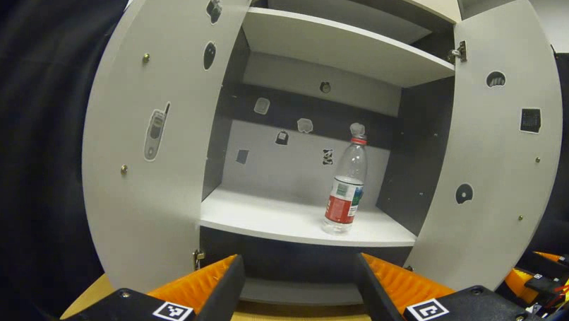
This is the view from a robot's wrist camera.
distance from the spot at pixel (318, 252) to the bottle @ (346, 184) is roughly 14.1 inches
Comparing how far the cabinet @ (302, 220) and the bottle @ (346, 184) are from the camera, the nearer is the bottle.
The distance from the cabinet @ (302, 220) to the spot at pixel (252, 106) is 15.3 inches.
